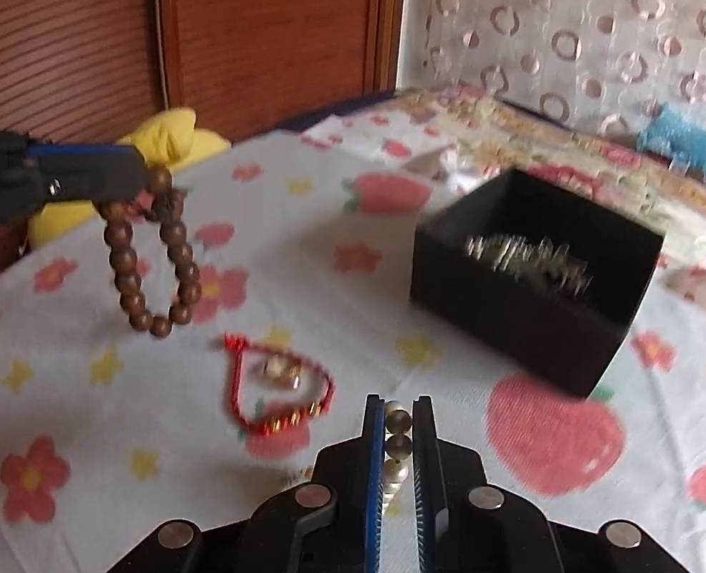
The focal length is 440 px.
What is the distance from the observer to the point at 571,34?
1572 millimetres

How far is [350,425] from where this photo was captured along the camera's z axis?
0.700ft

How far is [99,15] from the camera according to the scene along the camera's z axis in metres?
0.64

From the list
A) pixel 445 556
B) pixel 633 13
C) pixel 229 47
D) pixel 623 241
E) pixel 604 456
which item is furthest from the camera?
pixel 633 13

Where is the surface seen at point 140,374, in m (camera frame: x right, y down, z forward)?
(-0.127, 0.050, 0.236)

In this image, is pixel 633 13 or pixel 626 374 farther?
pixel 633 13

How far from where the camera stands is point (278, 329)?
0.26m

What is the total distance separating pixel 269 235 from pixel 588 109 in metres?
1.96

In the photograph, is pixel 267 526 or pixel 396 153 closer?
pixel 267 526

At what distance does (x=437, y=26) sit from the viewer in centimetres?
197.1

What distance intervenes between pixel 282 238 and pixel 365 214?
0.07m

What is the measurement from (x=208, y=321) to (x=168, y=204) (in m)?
0.11

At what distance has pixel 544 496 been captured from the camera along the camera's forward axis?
0.18m

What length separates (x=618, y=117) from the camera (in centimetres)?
164.9

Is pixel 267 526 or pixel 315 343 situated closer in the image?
pixel 267 526

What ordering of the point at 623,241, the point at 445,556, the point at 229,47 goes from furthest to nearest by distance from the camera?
the point at 229,47 → the point at 623,241 → the point at 445,556

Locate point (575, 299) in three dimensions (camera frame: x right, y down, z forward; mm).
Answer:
(150, 8, 273)

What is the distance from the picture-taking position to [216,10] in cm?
80.9

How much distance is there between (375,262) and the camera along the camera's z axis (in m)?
0.31

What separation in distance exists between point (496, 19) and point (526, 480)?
2.18 m

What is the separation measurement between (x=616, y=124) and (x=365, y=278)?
6.444 feet

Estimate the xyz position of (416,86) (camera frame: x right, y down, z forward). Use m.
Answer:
(0.329, -1.106, 2.241)

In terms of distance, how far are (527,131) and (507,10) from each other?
3.185 ft
